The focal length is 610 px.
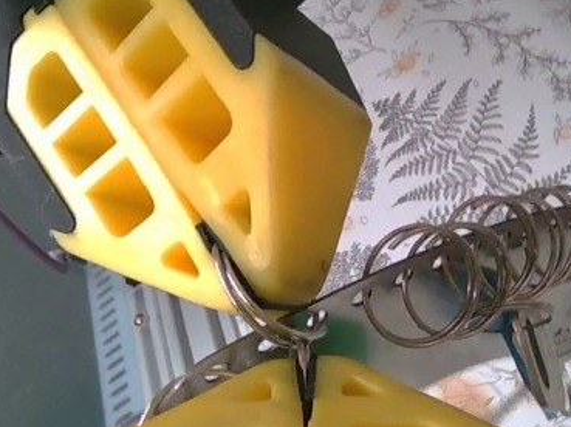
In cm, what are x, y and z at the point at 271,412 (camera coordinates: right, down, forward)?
(-0.2, 2.4, 7.6)

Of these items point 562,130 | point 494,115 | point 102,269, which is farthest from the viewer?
point 102,269

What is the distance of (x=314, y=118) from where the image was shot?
0.094 metres

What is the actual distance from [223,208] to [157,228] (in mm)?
12

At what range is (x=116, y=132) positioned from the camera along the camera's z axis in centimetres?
9.7

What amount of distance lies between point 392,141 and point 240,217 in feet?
1.050

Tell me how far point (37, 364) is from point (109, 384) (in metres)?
0.098

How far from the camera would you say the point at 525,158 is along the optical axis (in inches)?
13.40

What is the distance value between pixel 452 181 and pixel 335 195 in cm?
27.7

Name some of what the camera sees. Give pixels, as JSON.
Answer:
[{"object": "keyring", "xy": [478, 269]}]

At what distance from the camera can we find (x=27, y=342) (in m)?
0.551

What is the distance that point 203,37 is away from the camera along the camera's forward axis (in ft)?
0.294

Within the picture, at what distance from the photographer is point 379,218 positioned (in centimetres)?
38.3

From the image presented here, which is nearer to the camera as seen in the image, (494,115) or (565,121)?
(565,121)

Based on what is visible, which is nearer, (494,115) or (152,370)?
(494,115)

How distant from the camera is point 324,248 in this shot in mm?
100

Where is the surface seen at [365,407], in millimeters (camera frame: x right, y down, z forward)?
(10, 24, 76)

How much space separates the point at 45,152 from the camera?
0.339ft
